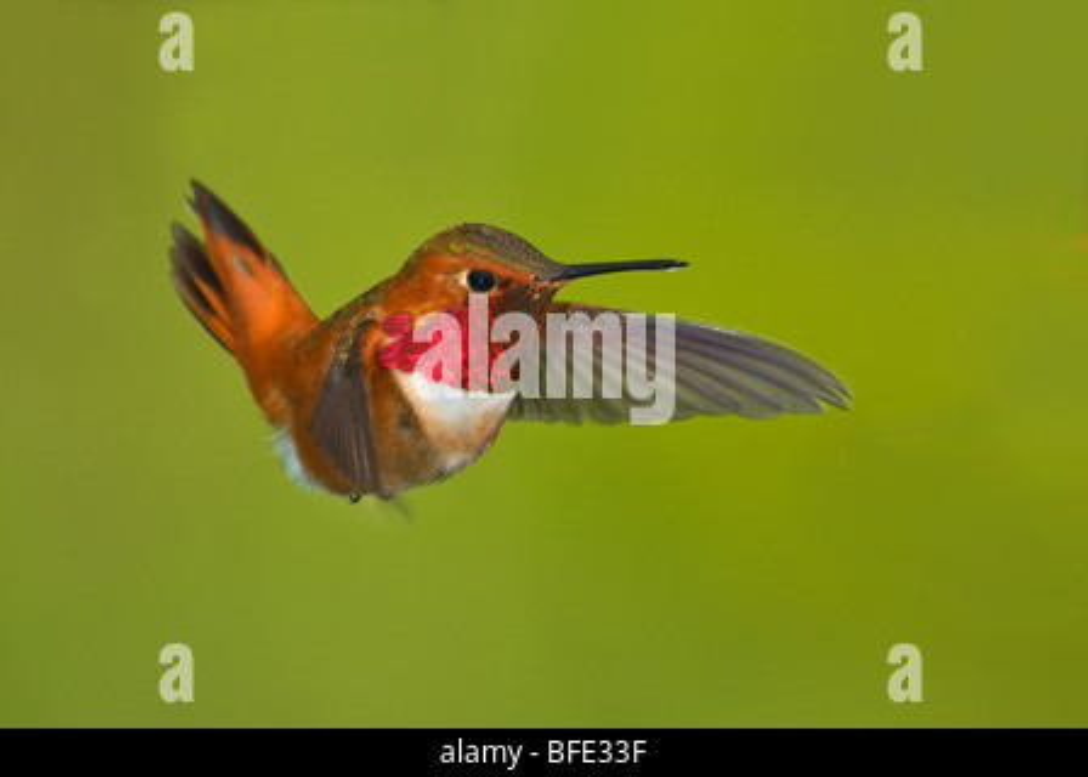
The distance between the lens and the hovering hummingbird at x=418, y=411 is 8 inches.
